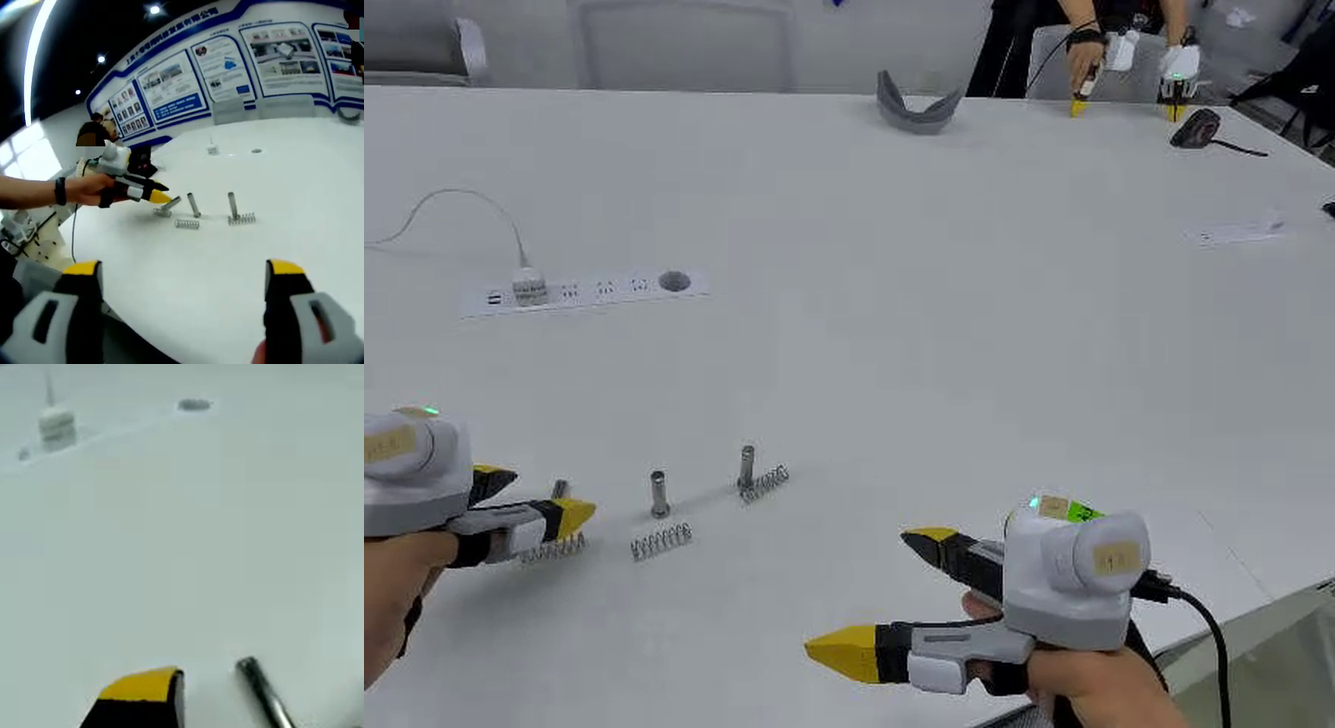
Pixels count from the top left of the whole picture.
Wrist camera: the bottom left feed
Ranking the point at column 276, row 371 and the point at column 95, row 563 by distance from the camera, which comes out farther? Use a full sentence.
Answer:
Of the point at column 276, row 371 and the point at column 95, row 563, the camera is farther from the point at column 276, row 371.
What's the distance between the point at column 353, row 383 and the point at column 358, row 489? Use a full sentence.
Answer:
The point at column 353, row 383 and the point at column 358, row 489 sit about 37.7 cm from each other.
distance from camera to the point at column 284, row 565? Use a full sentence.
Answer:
The depth at the point at column 284, row 565 is 20.1 cm.
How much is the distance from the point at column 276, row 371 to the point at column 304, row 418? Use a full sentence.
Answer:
Going straight from the point at column 276, row 371 to the point at column 304, row 418 covers 22.2 cm.
